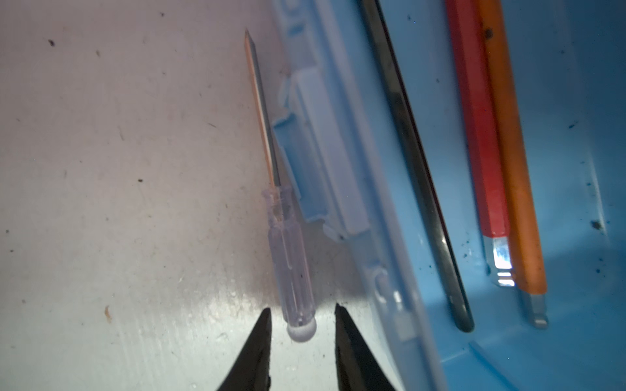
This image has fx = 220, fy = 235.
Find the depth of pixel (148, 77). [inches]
4.3in

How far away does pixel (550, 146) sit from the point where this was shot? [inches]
4.7in

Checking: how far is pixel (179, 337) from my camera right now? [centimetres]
12.1cm

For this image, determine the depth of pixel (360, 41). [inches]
4.3in

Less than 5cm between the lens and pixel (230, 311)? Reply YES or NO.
NO

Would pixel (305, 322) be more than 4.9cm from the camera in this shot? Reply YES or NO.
YES

